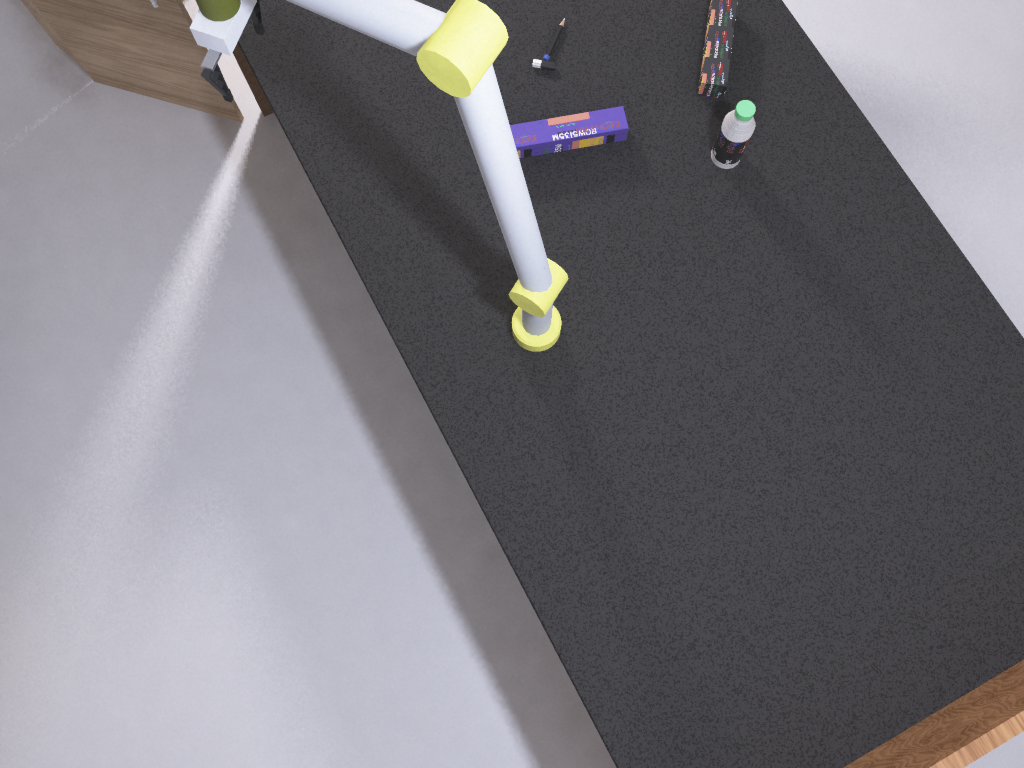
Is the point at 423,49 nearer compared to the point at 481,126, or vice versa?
the point at 423,49

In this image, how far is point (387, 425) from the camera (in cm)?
218.5

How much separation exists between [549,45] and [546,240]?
368mm

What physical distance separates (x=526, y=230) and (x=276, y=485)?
1.244m

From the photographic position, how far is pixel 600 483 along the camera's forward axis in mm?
1424

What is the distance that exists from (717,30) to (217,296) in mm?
1339

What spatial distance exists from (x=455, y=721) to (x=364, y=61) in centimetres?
136.7

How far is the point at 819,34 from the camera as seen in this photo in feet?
8.058

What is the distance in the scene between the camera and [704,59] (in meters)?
1.577

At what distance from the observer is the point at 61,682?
6.687 feet

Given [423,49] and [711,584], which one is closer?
[423,49]

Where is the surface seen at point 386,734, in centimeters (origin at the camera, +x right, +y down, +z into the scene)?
(-27.3, 76.2, 200.4)

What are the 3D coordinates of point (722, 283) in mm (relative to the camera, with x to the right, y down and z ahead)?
(345, -164, 1509)

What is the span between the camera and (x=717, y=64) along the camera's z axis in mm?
1572

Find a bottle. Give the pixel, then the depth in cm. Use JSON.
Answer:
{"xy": [734, 135], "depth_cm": 146.5}

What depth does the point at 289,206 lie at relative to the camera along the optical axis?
2.337 metres

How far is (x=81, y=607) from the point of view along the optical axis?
208.0cm

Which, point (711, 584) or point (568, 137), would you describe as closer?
point (711, 584)
